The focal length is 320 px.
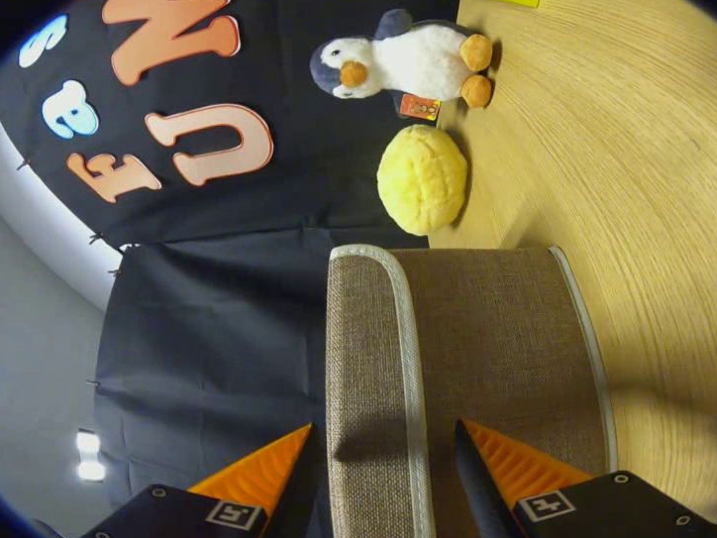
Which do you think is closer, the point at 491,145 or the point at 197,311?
the point at 491,145

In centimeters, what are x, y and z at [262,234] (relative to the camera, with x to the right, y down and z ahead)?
(-33.7, -14.3, 110.8)

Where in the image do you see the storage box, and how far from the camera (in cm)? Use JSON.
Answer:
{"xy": [510, 349], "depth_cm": 18.0}

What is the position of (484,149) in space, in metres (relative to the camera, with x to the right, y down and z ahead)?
(0.153, -0.174, 0.357)

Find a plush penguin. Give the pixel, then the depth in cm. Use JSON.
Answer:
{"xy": [412, 61], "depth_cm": 29.9}

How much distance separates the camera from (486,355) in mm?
178

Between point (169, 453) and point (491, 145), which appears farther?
point (169, 453)

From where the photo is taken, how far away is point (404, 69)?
31.3 cm

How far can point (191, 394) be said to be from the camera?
907mm

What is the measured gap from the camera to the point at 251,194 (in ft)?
3.231

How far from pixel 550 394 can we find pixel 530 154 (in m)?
0.243

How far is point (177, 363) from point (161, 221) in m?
0.617

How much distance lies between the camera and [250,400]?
87.6 centimetres

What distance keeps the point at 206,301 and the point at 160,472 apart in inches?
29.92

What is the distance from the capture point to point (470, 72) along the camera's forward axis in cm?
29.7

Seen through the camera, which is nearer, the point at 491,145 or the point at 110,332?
the point at 491,145

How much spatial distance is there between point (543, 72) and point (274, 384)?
1.001 metres

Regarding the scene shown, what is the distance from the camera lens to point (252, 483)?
83 millimetres

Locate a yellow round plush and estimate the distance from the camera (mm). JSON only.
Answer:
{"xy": [423, 178], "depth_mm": 398}

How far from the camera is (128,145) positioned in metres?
0.685

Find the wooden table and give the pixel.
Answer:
(677,220)
